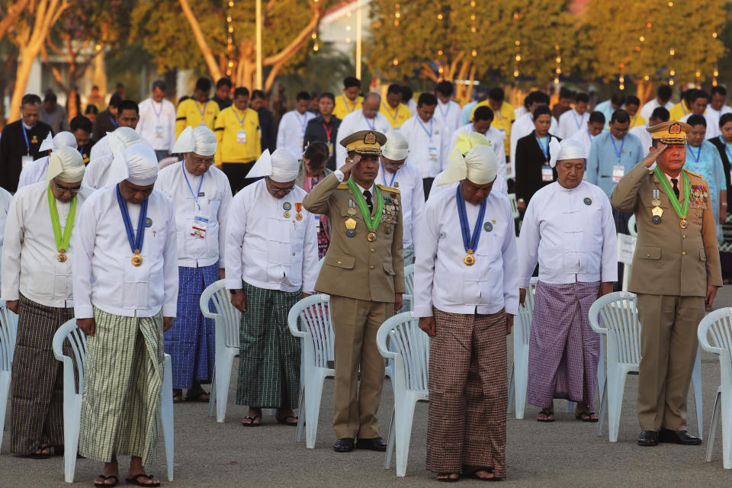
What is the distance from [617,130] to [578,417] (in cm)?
927

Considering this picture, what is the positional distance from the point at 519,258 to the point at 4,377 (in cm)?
455

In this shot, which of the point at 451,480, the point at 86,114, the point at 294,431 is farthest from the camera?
the point at 86,114

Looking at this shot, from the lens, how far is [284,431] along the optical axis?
1678 centimetres

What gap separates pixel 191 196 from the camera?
61.1ft

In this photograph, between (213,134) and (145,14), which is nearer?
(213,134)

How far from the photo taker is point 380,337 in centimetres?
1421

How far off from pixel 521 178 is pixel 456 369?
13984 mm

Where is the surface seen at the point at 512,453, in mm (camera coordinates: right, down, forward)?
(984, 1403, 15346)

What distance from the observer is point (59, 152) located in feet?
47.4

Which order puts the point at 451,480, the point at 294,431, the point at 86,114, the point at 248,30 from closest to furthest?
the point at 451,480
the point at 294,431
the point at 86,114
the point at 248,30

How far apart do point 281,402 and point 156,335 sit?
3696 millimetres

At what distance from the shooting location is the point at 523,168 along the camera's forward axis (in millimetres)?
27459

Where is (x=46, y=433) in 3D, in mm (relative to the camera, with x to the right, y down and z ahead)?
(-2095, 1244, 15028)

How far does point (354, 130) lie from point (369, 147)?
45.9ft

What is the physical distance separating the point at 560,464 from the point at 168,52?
5790cm

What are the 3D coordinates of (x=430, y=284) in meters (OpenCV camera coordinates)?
(0.40, 0.25, 14.05)

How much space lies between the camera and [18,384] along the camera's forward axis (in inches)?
589

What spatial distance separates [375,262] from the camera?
15484 millimetres

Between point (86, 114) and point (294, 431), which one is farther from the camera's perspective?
point (86, 114)

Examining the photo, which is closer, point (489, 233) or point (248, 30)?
point (489, 233)

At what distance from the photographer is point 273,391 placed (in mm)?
17127

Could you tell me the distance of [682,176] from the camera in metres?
16.0
